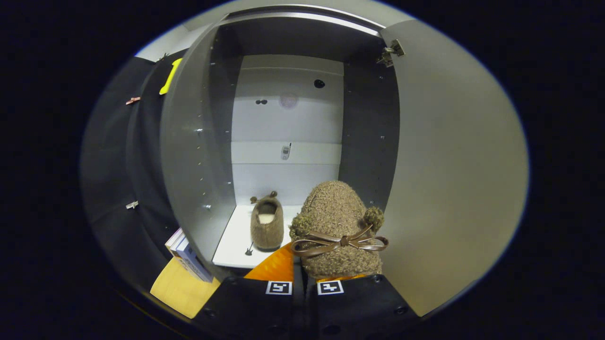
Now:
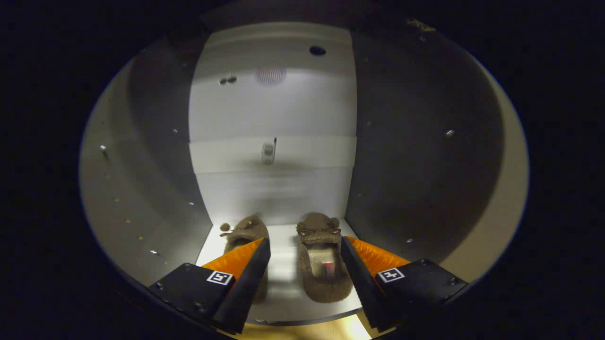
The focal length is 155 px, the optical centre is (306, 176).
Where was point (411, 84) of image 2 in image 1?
[369, 112]
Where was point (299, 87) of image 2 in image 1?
[307, 111]
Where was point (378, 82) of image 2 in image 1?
[355, 109]
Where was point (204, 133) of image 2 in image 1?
[242, 136]
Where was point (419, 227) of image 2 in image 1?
[374, 189]
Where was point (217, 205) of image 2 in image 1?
[243, 187]
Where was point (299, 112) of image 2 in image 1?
[306, 127]
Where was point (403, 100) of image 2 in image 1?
[365, 121]
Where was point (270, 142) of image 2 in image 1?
[287, 145]
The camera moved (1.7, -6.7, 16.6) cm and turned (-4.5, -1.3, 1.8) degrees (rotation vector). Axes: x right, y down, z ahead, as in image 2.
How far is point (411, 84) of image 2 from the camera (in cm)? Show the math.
In image 1: (369, 112)
Lens distortion: too large to triangulate
Estimated depth ≈ 12.3 cm
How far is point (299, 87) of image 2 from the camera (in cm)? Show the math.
In image 1: (307, 111)
Lens distortion: too large to triangulate
Estimated depth ≈ 24.8 cm
